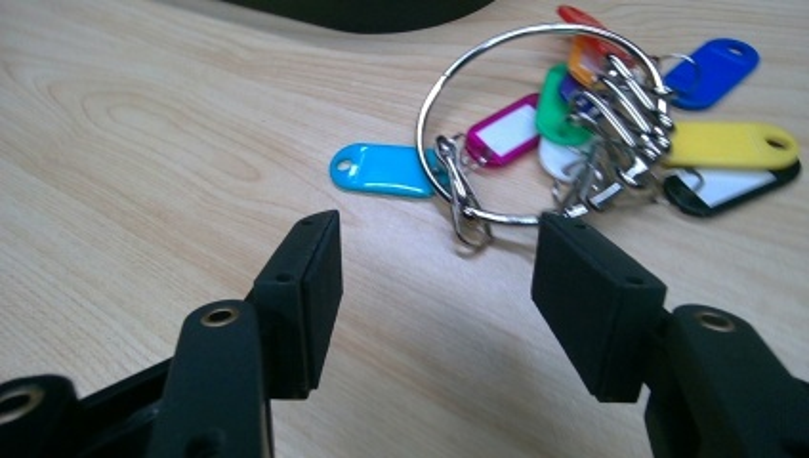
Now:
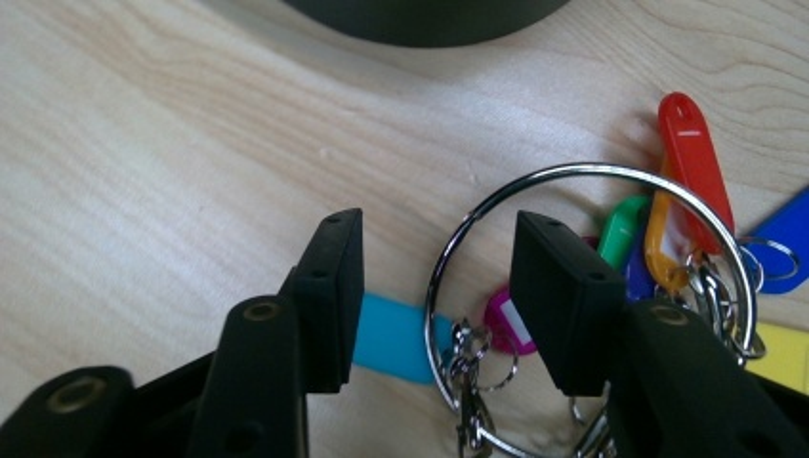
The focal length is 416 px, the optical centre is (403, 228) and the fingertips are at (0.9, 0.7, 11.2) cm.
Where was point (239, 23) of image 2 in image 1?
[296, 39]
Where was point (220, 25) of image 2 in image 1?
[285, 41]
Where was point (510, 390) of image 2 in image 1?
[497, 192]
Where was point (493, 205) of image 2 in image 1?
[460, 65]
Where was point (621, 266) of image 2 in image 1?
[560, 92]
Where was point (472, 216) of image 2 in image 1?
[444, 75]
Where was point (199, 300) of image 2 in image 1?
[254, 170]
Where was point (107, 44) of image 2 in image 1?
[221, 59]
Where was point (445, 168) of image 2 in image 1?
[427, 79]
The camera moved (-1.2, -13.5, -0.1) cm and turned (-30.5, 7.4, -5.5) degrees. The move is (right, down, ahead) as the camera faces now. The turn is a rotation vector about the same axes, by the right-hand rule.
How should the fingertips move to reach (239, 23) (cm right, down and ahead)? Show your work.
Same point in image 1: (296, 39)
Lens distortion: small
With the camera's turn undone = (296, 39) rotated by (30.5, -7.4, 5.5) degrees = (195, -419)
Shift in y = -419 - 23 = -442 px
Pixels from centre = -419 - 228 = -647 px
Depth = (focal length · move down - pixels from centre · move ahead) / shift = (416 · (-13.5) - (-647) · (-0.1)) / (-442) = (-5616 - 64.7) / (-442) = -5680.7 / (-442) = 12.9 cm
Right of the camera = (x - centre x) · depth / focal length = (239 - 403) · 12.9 / 416 = -5.1 cm
Down from the camera = (y - centre y) · depth / focal length = (23 - 228) · 12.9 / 416 = -6.4 cm
Offset = (right, down, depth) - fingertips = (-5.1, -6.4, 12.9) - (0.9, 0.7, 11.2) = (-6.0, -7.1, 1.7) cm
If I closed now, would that point be between the fingertips? no
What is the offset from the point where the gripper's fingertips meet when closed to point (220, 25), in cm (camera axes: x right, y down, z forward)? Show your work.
Same point in image 1: (285, 41)
Lens distortion: small
With the camera's turn undone = (285, 41) rotated by (30.5, -7.4, 5.5) degrees = (175, -419)
Shift in y = -419 - 25 = -444 px
Pixels from centre = -419 - 228 = -647 px
Depth = (focal length · move down - pixels from centre · move ahead) / shift = (416 · (-13.5) - (-647) · (-0.1)) / (-444) = (-5616 - 64.7) / (-444) = -5680.7 / (-444) = 12.8 cm
Right of the camera = (x - centre x) · depth / focal length = (220 - 403) · 12.8 / 416 = -5.6 cm
Down from the camera = (y - centre y) · depth / focal length = (25 - 228) · 12.8 / 416 = -6.2 cm
Offset = (right, down, depth) - fingertips = (-5.6, -6.2, 12.8) - (0.9, 0.7, 11.2) = (-6.5, -6.9, 1.6) cm
If I closed now, would that point be between the fingertips? no
